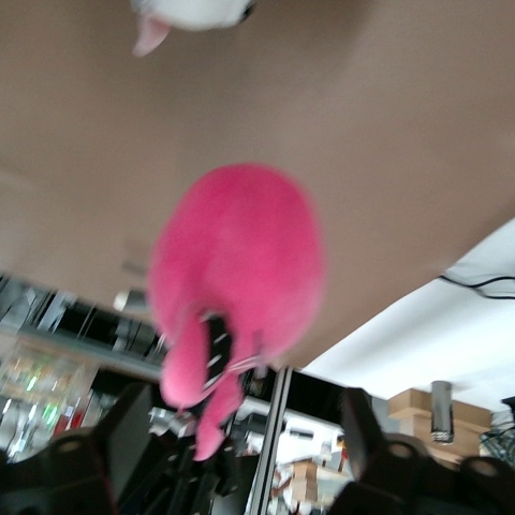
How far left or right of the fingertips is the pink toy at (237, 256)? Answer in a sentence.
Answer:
The side offset from the fingertips to the pink toy at (237, 256) works out to 0.018 metres left.
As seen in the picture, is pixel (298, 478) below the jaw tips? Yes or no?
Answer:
Yes.
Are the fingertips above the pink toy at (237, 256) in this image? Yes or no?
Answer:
No.
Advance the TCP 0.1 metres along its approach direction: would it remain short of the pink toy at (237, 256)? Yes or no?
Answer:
yes
